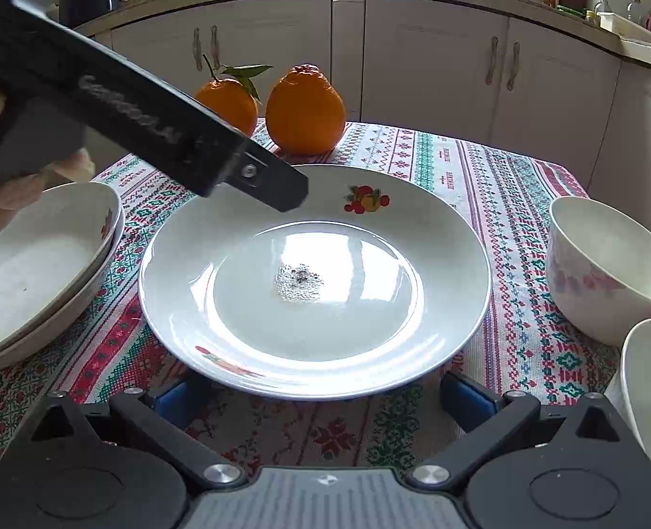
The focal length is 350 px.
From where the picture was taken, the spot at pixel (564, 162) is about 880 millimeters away.
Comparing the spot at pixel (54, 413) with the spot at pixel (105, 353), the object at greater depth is the spot at pixel (105, 353).
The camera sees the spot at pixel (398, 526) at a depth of 39 millimeters.
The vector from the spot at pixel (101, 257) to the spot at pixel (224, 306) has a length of 74 millimeters.
